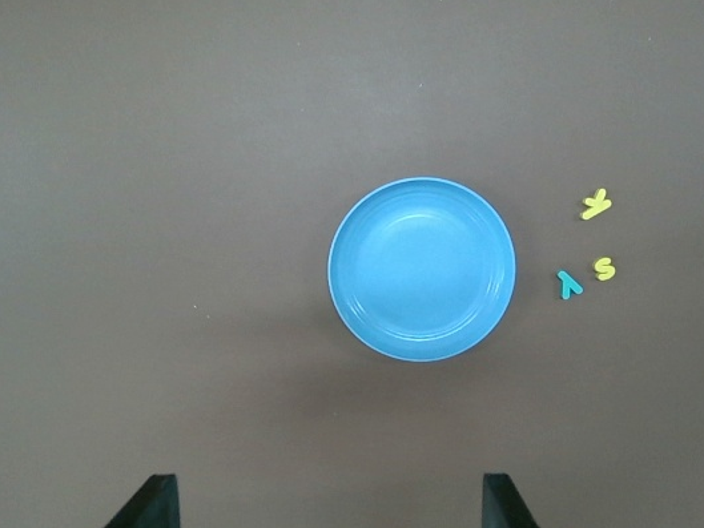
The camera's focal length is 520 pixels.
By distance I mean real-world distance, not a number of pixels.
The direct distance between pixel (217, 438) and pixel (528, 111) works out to 506 millimetres.
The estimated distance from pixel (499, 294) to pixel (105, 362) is 453 millimetres.
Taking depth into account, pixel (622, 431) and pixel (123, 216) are 619 millimetres apart.
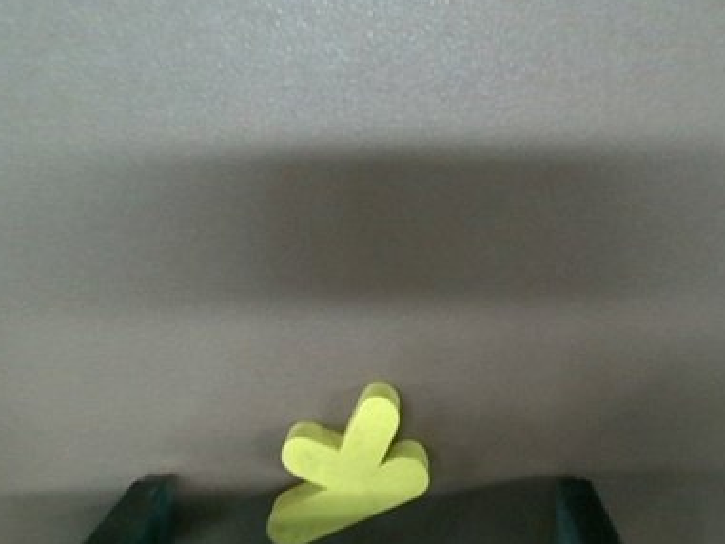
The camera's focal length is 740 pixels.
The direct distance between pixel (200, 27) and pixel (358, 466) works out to 88 millimetres.
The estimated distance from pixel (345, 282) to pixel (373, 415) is 26 millimetres.
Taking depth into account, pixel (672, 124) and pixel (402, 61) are 51 millimetres apart.
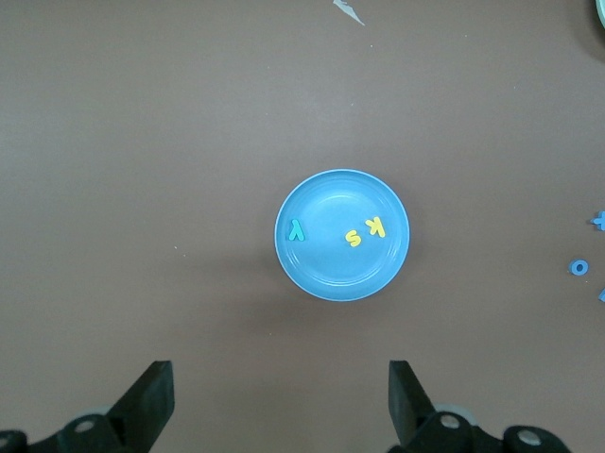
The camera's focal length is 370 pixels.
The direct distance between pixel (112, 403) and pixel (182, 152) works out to 432 millimetres.
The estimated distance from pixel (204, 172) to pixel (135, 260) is 178 millimetres.
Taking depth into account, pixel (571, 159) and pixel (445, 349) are 348 millimetres apart.
